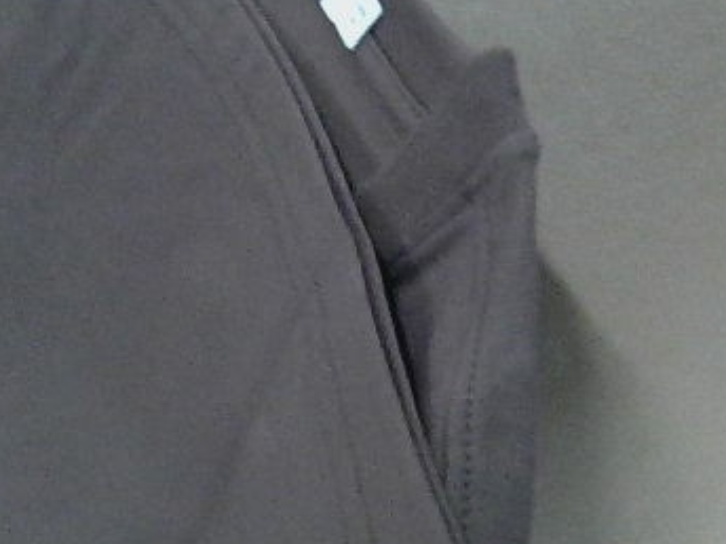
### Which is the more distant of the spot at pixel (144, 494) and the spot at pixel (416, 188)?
I'd go with the spot at pixel (144, 494).

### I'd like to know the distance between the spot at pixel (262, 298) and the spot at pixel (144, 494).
Around 6.9 cm.

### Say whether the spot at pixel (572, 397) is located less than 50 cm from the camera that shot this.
yep

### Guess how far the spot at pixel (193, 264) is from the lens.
The spot at pixel (193, 264) sits about 27.1 cm away.

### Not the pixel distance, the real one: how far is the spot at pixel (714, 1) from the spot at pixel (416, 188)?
Best guess: 8.9 cm.

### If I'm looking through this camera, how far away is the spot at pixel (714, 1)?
It's about 24.7 cm away.

